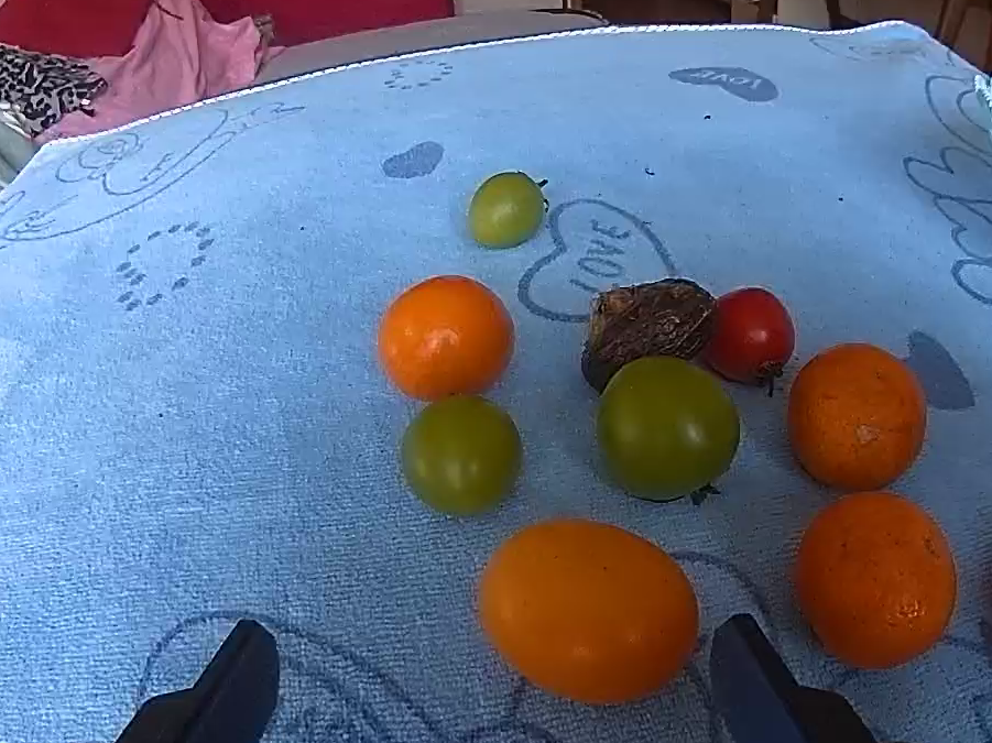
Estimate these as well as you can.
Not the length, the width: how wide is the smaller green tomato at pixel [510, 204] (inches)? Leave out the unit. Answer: 1.1
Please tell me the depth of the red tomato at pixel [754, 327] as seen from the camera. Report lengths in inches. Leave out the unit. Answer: 7.1
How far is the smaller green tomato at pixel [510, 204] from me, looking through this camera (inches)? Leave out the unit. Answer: 9.5
